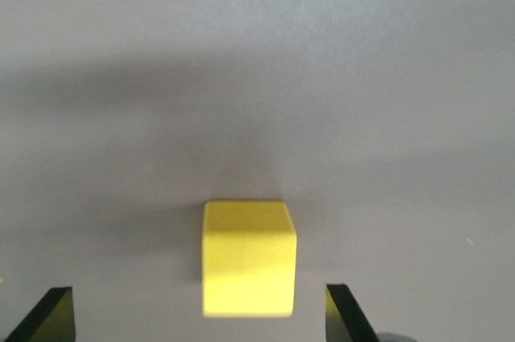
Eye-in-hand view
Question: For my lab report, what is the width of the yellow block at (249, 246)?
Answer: 4.9 cm

